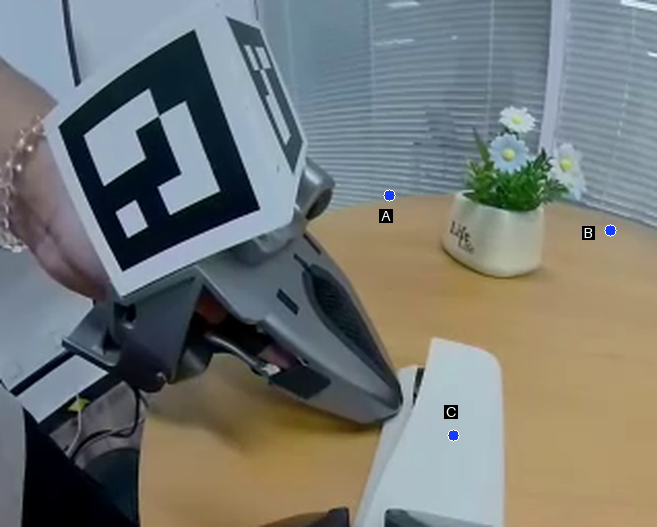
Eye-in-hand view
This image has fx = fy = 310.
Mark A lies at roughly 120.1 centimetres from the camera.
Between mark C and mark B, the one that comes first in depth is mark C.
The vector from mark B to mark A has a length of 77.6 centimetres.
